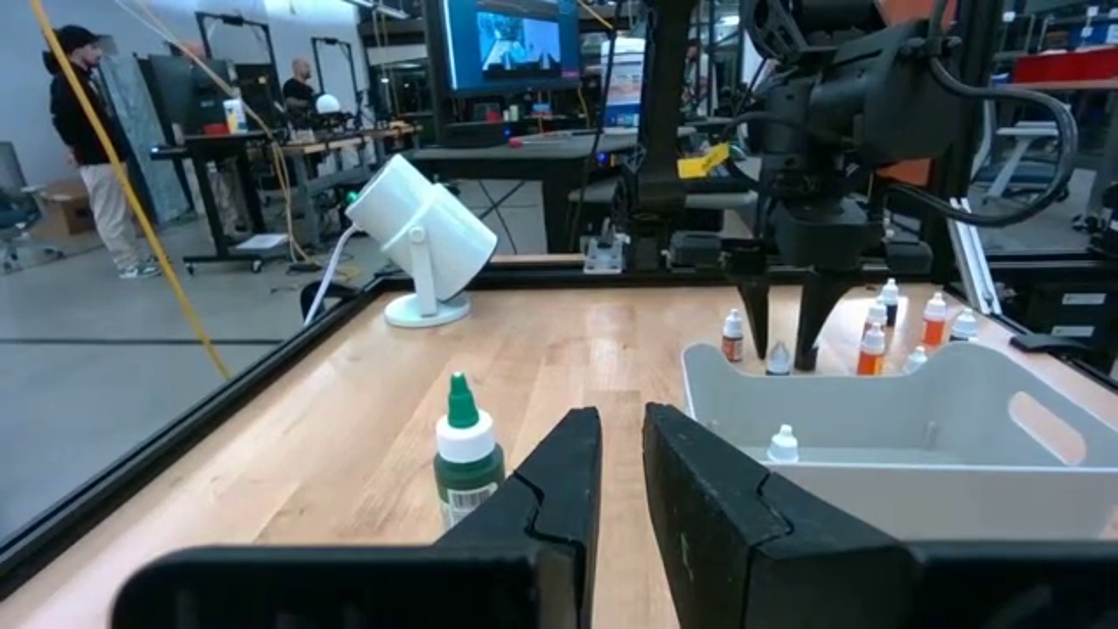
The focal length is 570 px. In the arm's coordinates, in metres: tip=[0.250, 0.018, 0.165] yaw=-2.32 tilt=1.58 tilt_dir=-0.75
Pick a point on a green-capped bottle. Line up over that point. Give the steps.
Green-capped bottle: at (467, 453)
Spot straight below the gripper: below the image
Offset right in the image ≈ -0.060 m
Offset up in the image ≈ 0.127 m
Image right, in the arm's axes = (cos(yaw), sin(yaw)) = (cos(-2.32), sin(-2.32)) = (-0.681, -0.732)
Image up, in the arm's axes = (-sin(yaw), cos(yaw)) = (0.732, -0.681)
Move = offset right × image right + offset up × image up = -0.060 × (-0.681, -0.732) + 0.127 × (0.732, -0.681) = (0.134, -0.043) m
Target = tip + move = (0.250, 0.018) + (0.134, -0.043) = (0.384, -0.025) m
Length of the move = √(0.134² + (-0.043)²) = 0.141 m
Lined up to begin with (within 0.02 m)? 0.141 ≥ 0.02, so no
